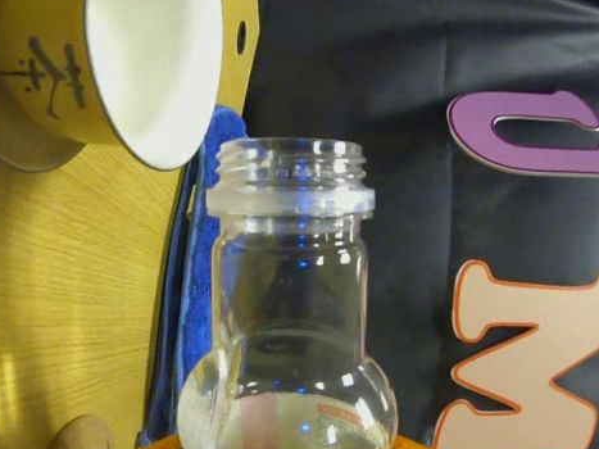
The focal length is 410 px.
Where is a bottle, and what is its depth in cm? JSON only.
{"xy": [284, 397], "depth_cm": 9.3}
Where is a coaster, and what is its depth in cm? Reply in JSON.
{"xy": [39, 144], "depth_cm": 12.0}
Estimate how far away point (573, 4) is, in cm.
67.9
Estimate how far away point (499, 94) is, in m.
0.647
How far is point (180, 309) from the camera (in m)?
0.302
